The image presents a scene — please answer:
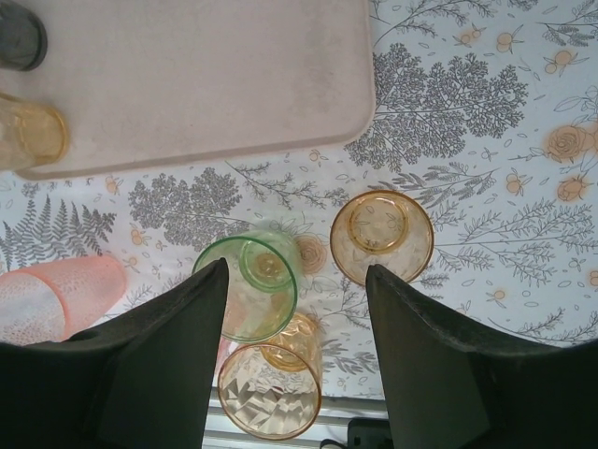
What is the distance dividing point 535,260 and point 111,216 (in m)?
0.412

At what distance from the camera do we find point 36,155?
342mm

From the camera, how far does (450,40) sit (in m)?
0.304

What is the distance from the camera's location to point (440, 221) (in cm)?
32.9

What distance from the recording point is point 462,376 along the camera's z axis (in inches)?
2.41

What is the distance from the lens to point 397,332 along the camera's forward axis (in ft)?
0.332

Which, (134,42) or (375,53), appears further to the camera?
(134,42)

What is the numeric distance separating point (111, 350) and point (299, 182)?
291 millimetres

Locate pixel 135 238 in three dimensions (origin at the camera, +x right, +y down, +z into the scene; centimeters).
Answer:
(-17.2, 1.7, 38.3)

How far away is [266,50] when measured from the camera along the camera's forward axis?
0.326 metres

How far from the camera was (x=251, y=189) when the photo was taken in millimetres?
353

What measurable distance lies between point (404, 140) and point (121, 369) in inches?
11.96

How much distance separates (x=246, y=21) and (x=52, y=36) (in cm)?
19.8

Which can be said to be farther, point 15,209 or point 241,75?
point 15,209

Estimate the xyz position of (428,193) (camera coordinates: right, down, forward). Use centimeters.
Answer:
(11.4, -2.7, 32.7)

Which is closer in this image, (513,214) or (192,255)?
(513,214)

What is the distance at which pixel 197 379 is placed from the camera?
0.351 ft
